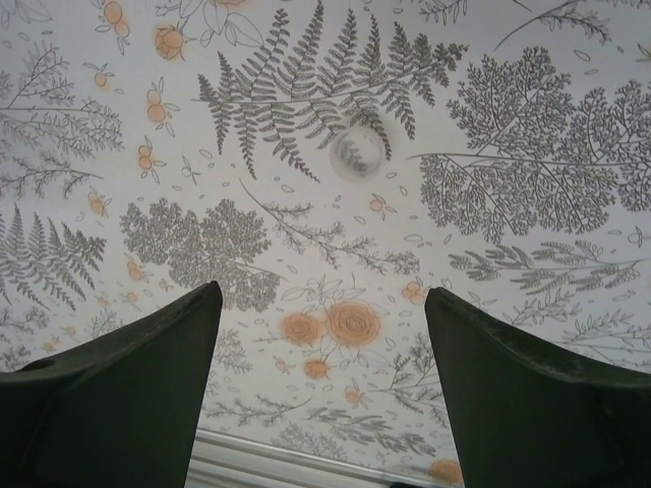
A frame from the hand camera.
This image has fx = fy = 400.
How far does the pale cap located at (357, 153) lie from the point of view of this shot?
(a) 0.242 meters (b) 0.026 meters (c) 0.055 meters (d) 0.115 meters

a

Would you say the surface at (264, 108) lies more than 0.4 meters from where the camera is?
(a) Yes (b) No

b

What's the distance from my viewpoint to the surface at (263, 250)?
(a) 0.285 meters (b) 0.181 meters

a

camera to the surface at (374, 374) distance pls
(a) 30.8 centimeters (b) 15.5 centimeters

a

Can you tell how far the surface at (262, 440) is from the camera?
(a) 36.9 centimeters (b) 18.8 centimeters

a

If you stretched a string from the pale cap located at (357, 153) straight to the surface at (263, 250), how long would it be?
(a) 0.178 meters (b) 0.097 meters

b

